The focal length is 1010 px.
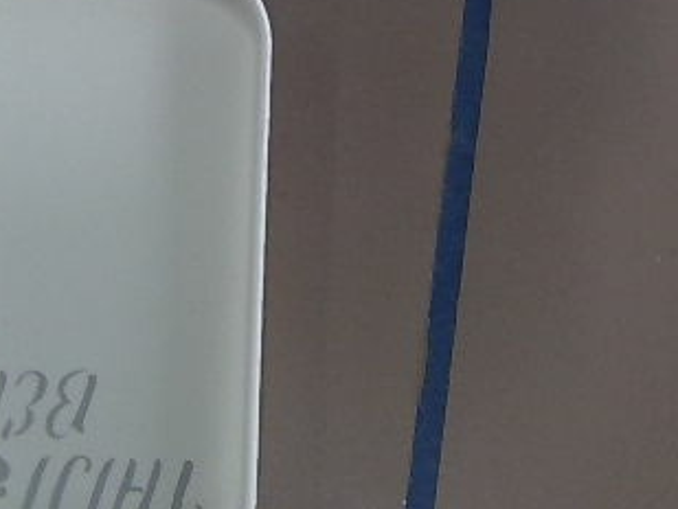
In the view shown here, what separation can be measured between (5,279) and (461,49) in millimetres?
183

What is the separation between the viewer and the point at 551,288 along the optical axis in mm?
366

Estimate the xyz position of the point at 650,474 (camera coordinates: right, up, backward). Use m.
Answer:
(0.111, -0.078, -0.371)

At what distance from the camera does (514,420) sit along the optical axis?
369 millimetres

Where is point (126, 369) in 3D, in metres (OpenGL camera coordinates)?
(-0.076, -0.041, -0.366)

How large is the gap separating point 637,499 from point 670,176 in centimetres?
11.5

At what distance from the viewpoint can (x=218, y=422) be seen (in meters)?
0.367

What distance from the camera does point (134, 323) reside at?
0.364 metres

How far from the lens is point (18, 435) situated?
0.367m

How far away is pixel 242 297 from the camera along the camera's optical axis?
36.3 centimetres

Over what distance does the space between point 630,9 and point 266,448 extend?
0.204 metres

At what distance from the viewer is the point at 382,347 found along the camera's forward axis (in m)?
0.367

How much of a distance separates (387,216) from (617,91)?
0.094 metres

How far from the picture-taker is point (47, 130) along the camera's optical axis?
35.9 centimetres

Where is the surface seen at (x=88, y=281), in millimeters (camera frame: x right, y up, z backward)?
(-89, -10, -363)

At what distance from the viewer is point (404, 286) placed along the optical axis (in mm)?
365

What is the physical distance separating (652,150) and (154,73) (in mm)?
180

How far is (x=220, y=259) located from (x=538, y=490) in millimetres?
140
